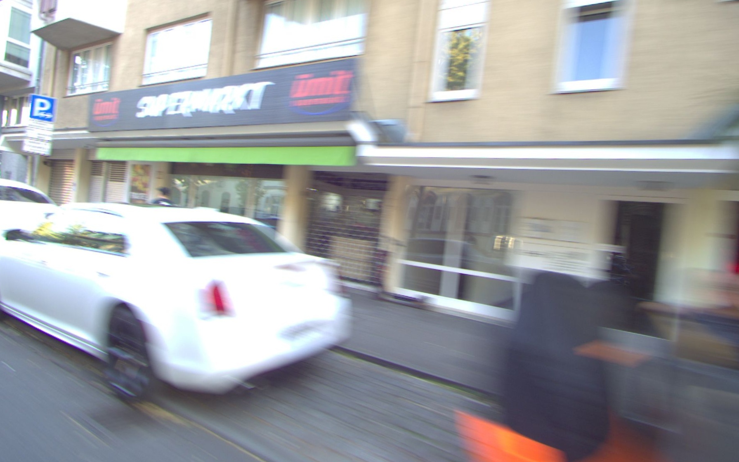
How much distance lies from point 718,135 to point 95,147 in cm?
1370

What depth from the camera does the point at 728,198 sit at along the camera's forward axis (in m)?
5.51

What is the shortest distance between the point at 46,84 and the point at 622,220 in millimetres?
20778

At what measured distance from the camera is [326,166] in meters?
7.46

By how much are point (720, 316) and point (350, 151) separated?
223 inches

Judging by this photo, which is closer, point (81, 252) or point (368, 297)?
point (81, 252)

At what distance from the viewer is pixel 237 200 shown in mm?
13869

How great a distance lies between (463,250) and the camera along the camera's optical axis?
10289 millimetres

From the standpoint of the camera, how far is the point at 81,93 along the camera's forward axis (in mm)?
14612

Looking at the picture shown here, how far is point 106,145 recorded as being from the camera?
11323 millimetres

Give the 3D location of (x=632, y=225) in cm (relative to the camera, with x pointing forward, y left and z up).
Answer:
(1120, -716, 14)

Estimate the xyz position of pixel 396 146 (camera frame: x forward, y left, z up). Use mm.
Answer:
(6448, -421, 1283)

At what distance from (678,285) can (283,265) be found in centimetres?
554

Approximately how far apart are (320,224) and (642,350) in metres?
6.26

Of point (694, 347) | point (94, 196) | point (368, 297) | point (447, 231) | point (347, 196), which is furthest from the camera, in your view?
point (94, 196)

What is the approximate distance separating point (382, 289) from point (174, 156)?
6085 millimetres

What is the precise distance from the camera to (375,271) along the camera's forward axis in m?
8.65

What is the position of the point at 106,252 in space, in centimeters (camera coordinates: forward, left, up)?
(356, 232, -19)

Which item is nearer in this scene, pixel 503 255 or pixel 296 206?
pixel 503 255

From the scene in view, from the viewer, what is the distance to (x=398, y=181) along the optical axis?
7815mm

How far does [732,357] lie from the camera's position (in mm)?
2258

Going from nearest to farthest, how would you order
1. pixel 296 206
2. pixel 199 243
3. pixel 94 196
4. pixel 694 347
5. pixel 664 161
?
pixel 694 347 → pixel 199 243 → pixel 664 161 → pixel 296 206 → pixel 94 196
